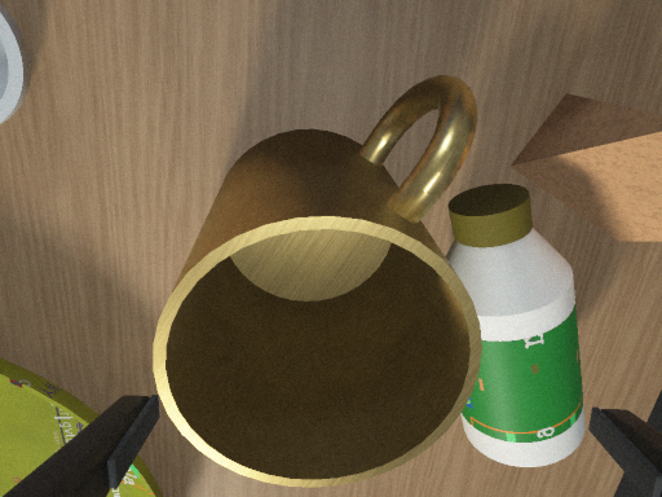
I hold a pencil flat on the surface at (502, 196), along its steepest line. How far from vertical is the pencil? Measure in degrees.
about 0 degrees

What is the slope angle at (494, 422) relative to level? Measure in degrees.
about 41 degrees

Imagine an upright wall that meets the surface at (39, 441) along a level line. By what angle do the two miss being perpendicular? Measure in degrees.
about 0 degrees

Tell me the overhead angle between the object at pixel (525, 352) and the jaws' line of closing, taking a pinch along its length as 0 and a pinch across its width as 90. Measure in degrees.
about 73 degrees

